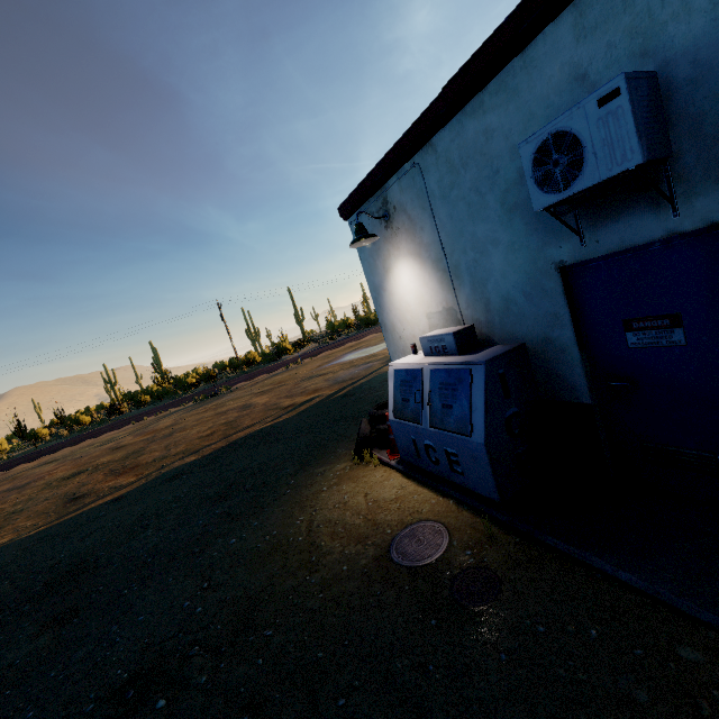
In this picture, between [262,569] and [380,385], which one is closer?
[262,569]

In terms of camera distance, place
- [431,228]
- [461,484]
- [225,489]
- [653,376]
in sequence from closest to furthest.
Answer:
[653,376] < [461,484] < [431,228] < [225,489]

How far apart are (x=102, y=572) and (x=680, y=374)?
8172 mm

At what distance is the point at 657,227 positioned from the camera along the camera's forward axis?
2.59 metres

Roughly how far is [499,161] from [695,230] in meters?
1.74

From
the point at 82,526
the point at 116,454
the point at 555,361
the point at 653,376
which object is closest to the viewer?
the point at 653,376

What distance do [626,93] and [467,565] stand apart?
371 centimetres

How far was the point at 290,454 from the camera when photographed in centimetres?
824

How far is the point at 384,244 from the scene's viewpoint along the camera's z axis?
222 inches

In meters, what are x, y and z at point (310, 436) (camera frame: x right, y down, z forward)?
(-1.26, 1.98, 9.23)

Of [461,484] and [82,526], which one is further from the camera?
[82,526]

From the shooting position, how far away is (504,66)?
3139 mm

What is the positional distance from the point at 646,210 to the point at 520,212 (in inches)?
41.9

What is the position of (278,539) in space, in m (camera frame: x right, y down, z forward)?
(-1.11, 2.46, 4.91)

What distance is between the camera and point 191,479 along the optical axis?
30.0 ft

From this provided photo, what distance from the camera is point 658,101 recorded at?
7.54 feet

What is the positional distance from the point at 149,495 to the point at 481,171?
984 centimetres

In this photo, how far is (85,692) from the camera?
350 centimetres

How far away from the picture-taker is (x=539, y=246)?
342 centimetres

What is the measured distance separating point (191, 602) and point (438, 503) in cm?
315

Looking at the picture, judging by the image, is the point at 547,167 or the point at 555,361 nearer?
the point at 547,167

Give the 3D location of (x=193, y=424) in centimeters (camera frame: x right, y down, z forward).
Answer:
(-794, 309, 1722)

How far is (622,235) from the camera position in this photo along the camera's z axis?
2793 millimetres
